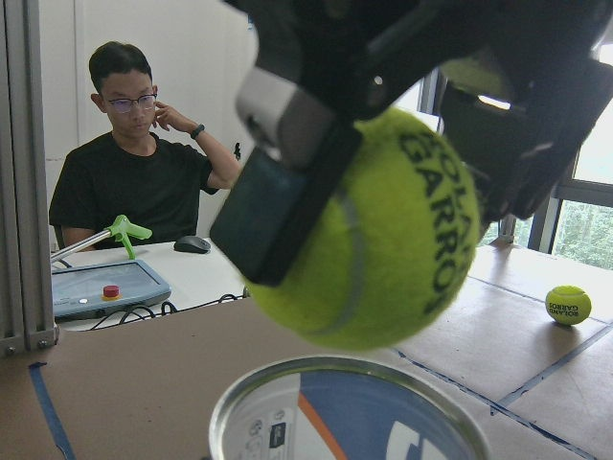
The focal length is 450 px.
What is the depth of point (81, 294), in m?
0.869
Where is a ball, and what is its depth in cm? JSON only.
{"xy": [384, 259], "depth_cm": 12.9}
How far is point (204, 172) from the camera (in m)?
1.460
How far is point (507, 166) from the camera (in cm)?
16.8
